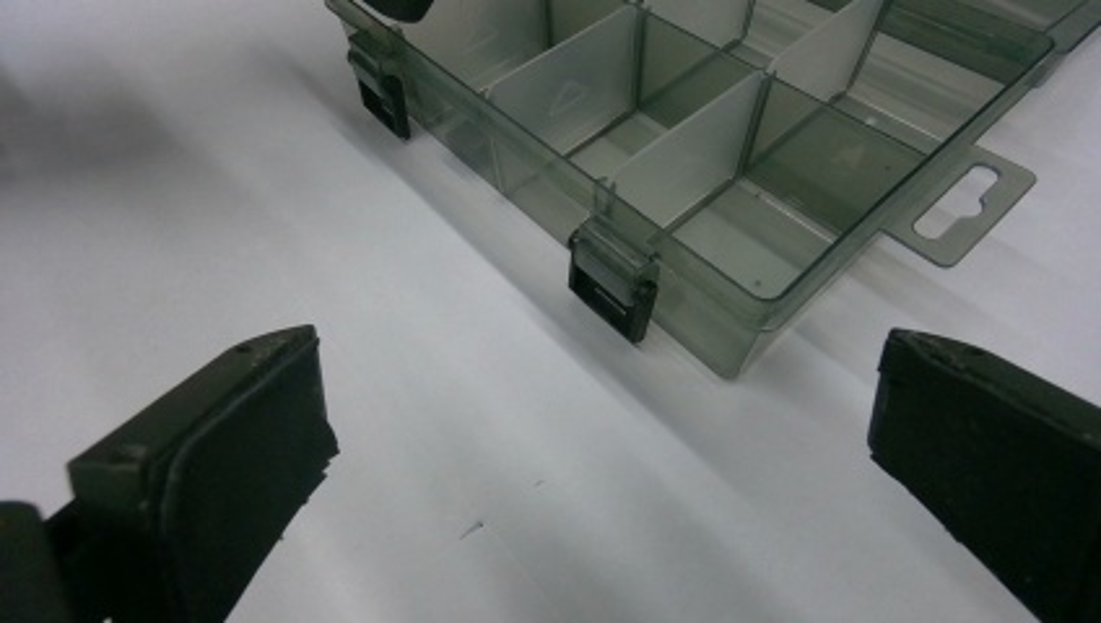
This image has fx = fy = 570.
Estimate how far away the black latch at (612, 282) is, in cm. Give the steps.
Physical span ≈ 2.4 cm
Endpoints: (573, 260), (654, 306)
Span in pixels = √((654 - 573)² + (306 - 260)²) = 93 px
Depth = focal length × physical span / span in pixels = 570 × 2.4 / 93 = 14.7 cm
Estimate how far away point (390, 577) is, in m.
0.130
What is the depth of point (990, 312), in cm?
15.8
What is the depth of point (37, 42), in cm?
26.3
